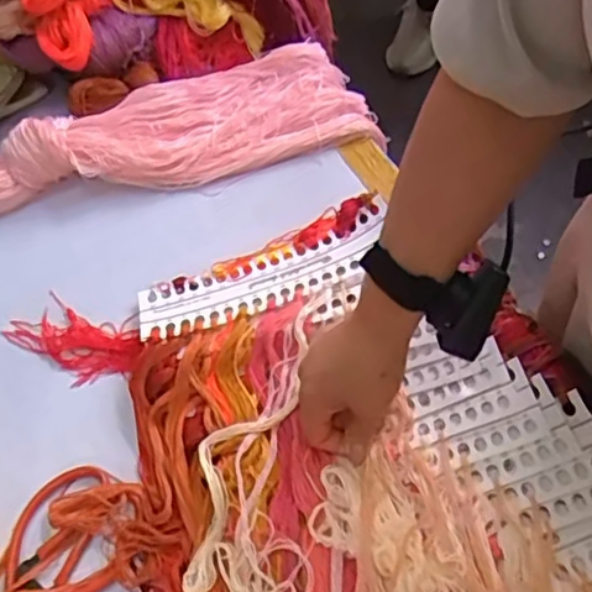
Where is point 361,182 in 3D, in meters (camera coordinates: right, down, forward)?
(0.072, -0.125, 0.777)

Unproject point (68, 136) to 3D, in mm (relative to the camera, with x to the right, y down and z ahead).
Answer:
(-238, -167, 740)

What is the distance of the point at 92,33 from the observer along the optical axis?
2.531ft

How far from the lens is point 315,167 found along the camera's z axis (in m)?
0.773

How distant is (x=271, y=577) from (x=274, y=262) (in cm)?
28.8

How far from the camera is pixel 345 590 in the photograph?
1.646ft

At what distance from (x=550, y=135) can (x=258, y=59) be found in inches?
19.35

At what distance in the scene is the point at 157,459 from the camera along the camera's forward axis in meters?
0.597

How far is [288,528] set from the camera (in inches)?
21.15

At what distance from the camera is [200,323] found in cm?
63.9

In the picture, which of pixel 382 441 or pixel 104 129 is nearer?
pixel 382 441

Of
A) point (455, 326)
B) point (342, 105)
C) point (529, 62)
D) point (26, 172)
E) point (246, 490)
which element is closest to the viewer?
point (529, 62)

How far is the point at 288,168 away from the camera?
771 mm

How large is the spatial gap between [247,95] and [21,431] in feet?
1.407

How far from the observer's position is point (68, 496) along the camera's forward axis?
1.935 ft

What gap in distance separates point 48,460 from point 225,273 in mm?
230

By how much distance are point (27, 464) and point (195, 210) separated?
11.83 inches

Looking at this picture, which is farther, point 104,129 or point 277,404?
point 104,129

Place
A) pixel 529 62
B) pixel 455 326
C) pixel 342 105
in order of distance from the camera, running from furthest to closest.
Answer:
pixel 342 105, pixel 455 326, pixel 529 62

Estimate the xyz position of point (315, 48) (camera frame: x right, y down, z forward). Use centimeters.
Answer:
(2.4, -29.4, 83.6)

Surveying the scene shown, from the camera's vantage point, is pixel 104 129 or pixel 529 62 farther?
pixel 104 129

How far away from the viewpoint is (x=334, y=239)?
67.6 cm

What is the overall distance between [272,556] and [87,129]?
48.3 centimetres
